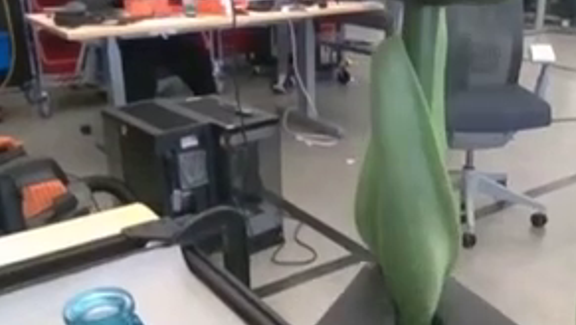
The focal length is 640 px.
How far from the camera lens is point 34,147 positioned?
3.433m

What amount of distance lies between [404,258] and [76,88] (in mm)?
4401

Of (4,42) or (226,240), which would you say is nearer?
(226,240)

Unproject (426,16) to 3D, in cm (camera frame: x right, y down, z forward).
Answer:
(2.0, -2.1, 9.2)

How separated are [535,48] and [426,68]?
2.708 m

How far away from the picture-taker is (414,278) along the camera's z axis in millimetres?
91

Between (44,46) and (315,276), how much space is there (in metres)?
2.515

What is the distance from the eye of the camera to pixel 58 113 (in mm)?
4009

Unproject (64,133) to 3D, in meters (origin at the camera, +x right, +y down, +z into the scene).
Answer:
(-1.215, -0.155, 3.636)

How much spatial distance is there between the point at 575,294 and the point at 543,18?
4.772m

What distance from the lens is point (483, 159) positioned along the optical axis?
10.975 feet

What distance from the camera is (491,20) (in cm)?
263.0

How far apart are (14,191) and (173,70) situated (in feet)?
6.289

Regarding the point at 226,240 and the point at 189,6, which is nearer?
the point at 226,240

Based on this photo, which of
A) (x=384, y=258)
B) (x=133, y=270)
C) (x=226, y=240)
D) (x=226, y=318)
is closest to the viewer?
(x=384, y=258)

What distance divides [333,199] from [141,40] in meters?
1.361

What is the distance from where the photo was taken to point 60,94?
423.7 centimetres

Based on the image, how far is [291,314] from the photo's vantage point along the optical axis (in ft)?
6.785

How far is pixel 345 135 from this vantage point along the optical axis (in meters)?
3.747

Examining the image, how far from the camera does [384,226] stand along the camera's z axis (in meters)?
0.094

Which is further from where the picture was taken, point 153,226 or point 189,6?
point 189,6

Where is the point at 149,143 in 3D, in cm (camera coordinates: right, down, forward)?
(-47.4, -6.4, 227.8)

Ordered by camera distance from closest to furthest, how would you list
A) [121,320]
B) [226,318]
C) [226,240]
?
[121,320] < [226,318] < [226,240]
